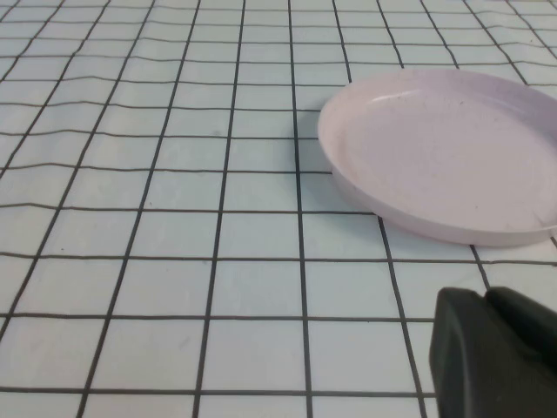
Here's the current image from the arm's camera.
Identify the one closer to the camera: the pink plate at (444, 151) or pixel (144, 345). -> pixel (144, 345)
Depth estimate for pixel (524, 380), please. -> 0.075 m
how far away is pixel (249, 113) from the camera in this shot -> 0.404 m
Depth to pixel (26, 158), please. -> 0.364 m
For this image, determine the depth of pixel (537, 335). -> 0.089 m
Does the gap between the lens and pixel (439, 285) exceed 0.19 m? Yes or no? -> yes
